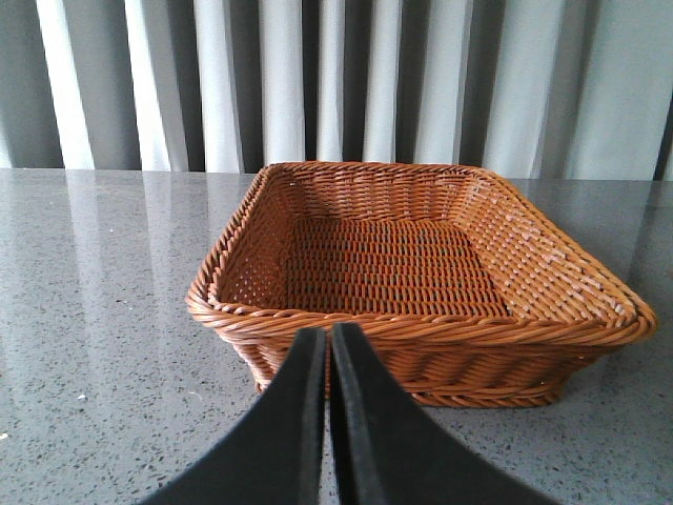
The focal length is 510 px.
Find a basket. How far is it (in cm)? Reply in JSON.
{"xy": [477, 302], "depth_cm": 38.9}
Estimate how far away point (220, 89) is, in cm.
74.5
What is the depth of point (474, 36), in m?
0.736
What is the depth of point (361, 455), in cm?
6.9
